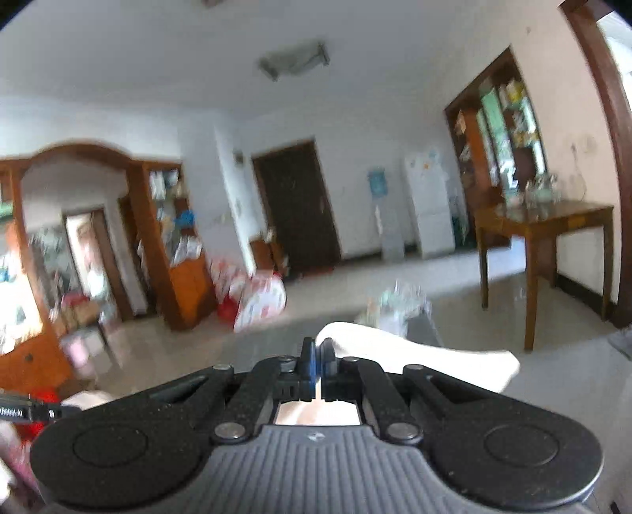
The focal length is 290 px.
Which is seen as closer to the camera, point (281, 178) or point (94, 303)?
point (94, 303)

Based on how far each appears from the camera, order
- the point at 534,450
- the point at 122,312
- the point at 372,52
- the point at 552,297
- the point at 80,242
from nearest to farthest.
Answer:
1. the point at 534,450
2. the point at 552,297
3. the point at 372,52
4. the point at 80,242
5. the point at 122,312

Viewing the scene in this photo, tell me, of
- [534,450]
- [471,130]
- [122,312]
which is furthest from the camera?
[122,312]

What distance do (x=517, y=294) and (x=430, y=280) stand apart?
1.065 meters

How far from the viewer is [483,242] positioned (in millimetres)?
1968

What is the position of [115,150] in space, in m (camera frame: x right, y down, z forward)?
(-2.118, -1.306, 2.384)

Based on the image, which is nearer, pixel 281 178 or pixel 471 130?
pixel 471 130

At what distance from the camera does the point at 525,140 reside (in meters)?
2.050

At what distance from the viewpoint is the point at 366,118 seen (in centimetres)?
394.6

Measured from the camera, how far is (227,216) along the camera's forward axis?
377.6 centimetres

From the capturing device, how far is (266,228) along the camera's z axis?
4.644 meters

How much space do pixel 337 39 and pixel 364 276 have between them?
9.516 feet

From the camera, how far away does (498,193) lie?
10.686 ft

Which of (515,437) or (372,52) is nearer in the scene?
(515,437)

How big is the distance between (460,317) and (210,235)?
3.259 m

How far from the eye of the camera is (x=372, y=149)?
4.053 m

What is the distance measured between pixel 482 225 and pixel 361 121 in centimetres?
296.3

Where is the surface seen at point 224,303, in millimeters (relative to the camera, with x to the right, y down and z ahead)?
(-1135, 366, 3520)

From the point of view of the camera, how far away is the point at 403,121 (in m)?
3.855

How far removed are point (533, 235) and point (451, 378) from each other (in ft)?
5.243

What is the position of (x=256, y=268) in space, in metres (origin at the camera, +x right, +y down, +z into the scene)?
(-0.824, -0.069, 4.083)

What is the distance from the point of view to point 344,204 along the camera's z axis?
4338 mm

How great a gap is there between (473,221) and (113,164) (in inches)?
187.66
